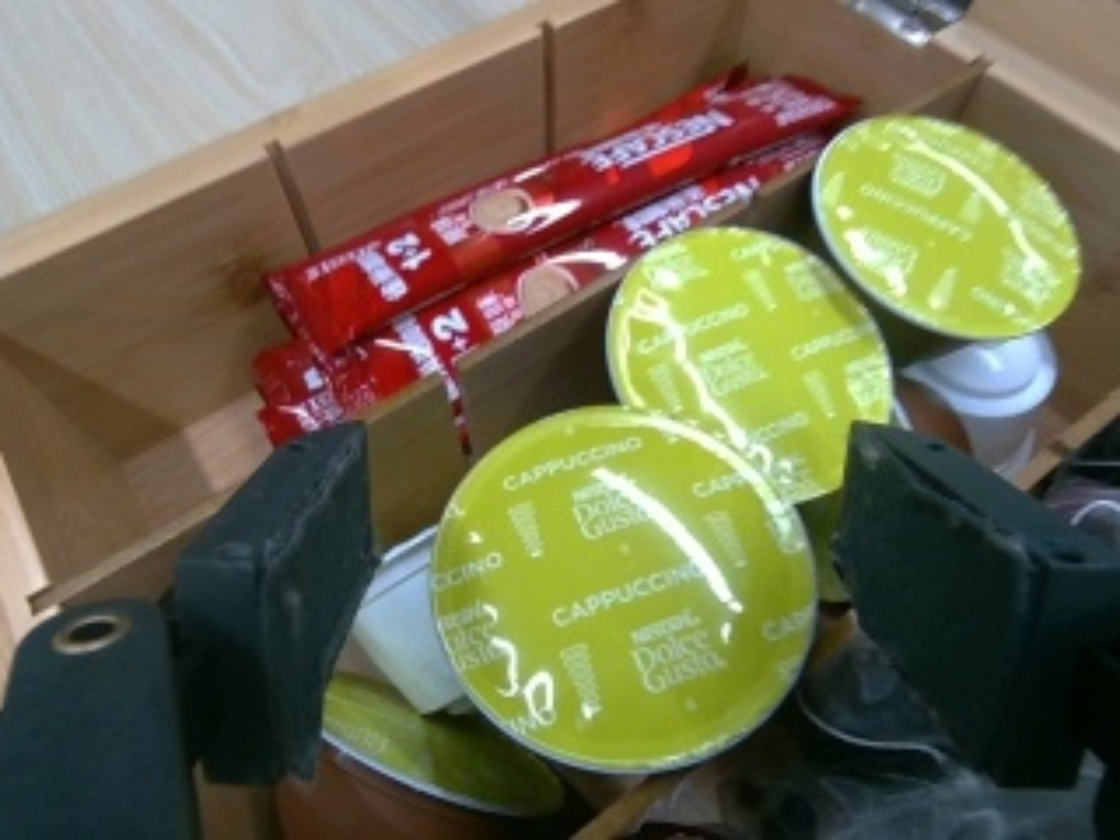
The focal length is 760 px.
1. Guess how far the wooden tea box is from the lens. Answer in inches. Format: JSON
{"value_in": 6.4}
2. Estimate the lid seen at (x=624, y=593)'s real width, not how big it looks in the image. Answer in inches. Format: JSON
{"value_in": 2.0}
